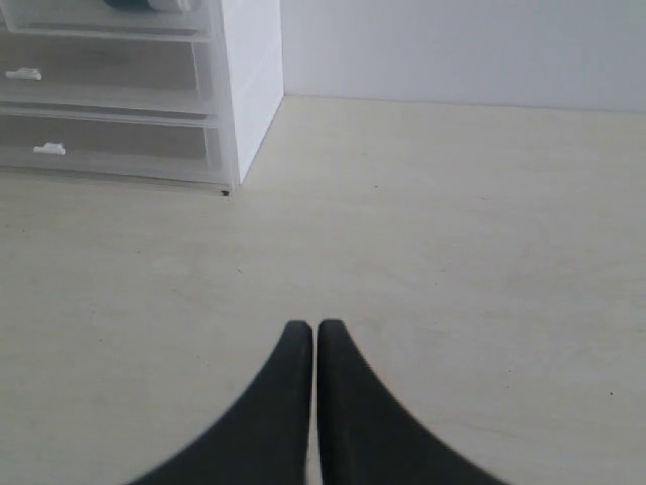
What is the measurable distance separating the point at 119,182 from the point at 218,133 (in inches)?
4.65

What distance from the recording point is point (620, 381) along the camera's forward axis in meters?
0.310

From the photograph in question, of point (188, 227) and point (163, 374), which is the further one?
point (188, 227)

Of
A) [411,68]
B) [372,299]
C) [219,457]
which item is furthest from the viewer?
[411,68]

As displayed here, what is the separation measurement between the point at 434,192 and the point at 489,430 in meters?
0.247

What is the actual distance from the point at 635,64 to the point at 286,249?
0.483 metres

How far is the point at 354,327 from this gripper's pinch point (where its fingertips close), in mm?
229

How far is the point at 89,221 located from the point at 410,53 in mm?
415

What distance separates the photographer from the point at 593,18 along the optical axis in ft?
1.857

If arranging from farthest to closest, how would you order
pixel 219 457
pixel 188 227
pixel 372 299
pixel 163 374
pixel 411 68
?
pixel 411 68 → pixel 188 227 → pixel 372 299 → pixel 163 374 → pixel 219 457

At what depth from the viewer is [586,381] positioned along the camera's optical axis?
310 millimetres

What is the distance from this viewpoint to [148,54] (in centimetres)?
41.2

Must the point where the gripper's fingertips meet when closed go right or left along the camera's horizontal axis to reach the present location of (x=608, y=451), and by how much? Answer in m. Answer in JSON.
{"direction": "right", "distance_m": 0.157}

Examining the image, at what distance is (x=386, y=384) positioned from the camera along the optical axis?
0.307 metres

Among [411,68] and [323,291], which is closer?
[323,291]

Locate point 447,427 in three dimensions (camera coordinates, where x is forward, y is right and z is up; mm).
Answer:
(285, 72, -117)

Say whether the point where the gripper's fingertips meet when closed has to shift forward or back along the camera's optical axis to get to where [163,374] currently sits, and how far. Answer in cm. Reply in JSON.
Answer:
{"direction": "forward", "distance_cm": 19.3}

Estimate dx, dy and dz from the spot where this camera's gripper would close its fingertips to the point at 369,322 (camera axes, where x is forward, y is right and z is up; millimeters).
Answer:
(227, 34, -39)

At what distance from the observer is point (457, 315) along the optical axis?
1.159 ft

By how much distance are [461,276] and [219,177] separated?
24.1 cm

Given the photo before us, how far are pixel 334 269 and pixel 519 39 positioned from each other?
1.277ft

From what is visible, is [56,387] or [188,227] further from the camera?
[188,227]

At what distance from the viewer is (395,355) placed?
1.066ft

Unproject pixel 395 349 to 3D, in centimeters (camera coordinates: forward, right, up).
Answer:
(32.9, 4.9, -8.4)

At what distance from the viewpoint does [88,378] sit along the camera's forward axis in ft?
1.018

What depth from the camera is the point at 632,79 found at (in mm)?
602

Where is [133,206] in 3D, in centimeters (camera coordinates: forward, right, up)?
(45.7, -17.2, 1.4)
